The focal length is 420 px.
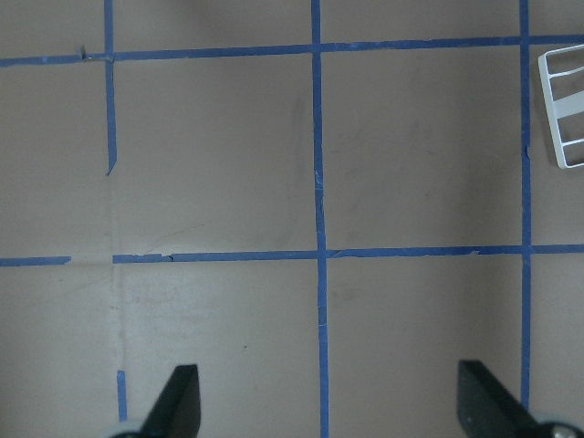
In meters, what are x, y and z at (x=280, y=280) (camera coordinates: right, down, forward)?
(-0.016, 0.073, 0.504)

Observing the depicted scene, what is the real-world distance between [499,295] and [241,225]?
314 mm

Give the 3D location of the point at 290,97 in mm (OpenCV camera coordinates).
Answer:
(-4, -141, 492)

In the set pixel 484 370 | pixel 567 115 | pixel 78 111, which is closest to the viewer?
pixel 484 370

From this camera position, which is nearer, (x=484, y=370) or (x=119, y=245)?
(x=484, y=370)

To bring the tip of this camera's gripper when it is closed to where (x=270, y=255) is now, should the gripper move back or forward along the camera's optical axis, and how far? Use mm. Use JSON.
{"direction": "forward", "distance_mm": 343}

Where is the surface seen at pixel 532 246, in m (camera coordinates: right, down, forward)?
(0.277, 0.032, 0.493)

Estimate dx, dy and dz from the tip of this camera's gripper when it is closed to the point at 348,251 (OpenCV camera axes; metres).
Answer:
(0.052, -0.020, 0.340)

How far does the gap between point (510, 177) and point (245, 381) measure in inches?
15.53

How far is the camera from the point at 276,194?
1.636 ft

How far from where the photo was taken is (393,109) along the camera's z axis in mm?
489

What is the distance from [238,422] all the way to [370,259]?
0.255 m

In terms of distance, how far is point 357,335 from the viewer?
505mm

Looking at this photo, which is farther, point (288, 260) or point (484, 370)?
point (288, 260)

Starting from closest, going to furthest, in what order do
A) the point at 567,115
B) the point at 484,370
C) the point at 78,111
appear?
the point at 484,370 < the point at 567,115 < the point at 78,111

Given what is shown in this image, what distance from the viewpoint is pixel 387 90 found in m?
0.488

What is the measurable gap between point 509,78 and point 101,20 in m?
0.476

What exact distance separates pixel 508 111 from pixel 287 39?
26.6 centimetres

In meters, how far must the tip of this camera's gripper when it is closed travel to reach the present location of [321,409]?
0.391

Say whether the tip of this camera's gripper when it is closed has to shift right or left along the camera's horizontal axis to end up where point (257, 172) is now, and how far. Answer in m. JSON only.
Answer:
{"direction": "left", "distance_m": 0.054}

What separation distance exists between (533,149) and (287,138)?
0.927 feet

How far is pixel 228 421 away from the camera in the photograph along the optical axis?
515 mm

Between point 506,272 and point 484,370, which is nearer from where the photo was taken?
point 484,370

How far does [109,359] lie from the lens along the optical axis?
20.31 inches

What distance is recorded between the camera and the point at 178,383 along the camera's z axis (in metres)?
0.130

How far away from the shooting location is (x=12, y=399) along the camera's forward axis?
523 mm

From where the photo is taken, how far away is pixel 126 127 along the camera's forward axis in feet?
1.641
